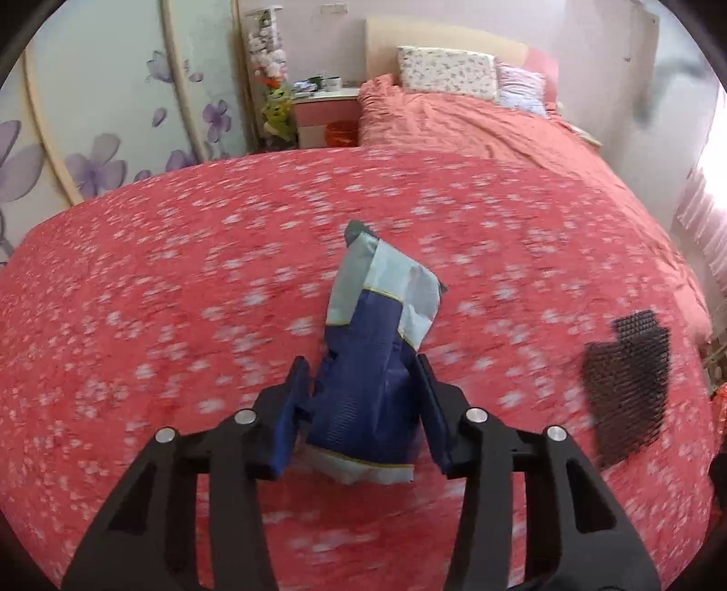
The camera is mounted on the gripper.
Between the blurred wrapper seen at (377, 346) and the desk seen at (136, 296), the one lying at greater depth is the desk.
The nearer to the camera, of the surface at (500, 439) and the surface at (494, 106), is the surface at (500, 439).
Looking through the camera, the surface at (280, 157) is about 261 mm away.
The scene depth at the surface at (236, 146) is 1487 mm.
